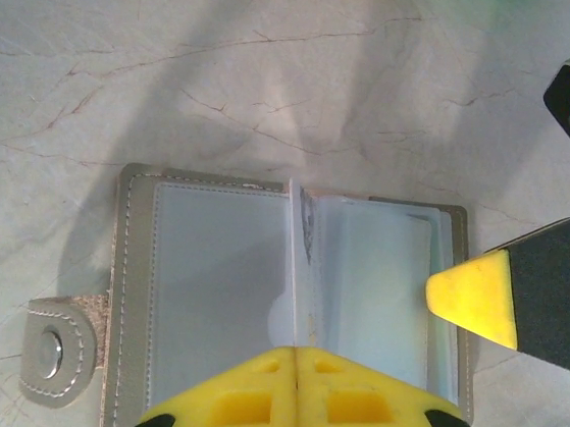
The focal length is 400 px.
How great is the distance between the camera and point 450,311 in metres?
0.156

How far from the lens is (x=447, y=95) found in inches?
8.43

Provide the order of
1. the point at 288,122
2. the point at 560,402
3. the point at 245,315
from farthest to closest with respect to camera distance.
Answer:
the point at 560,402 → the point at 288,122 → the point at 245,315

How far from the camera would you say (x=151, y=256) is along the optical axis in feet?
0.418

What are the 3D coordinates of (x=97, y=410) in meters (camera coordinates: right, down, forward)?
(-0.055, 0.058, 0.118)

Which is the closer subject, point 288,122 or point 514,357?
point 288,122

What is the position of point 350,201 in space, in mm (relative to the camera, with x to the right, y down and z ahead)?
(27, -5, 165)

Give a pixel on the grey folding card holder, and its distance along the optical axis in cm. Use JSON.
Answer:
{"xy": [213, 268], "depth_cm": 13.6}

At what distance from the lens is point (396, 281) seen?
0.165m

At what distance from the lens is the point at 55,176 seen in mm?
122

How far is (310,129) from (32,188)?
10.3cm

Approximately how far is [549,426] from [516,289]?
14.6cm

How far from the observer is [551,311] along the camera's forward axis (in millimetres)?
128

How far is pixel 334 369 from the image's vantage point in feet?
0.257

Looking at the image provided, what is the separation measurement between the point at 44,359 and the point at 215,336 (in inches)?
1.94

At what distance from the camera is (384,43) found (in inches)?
7.75

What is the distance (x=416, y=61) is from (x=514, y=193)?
0.322ft

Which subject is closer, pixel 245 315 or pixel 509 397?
pixel 245 315
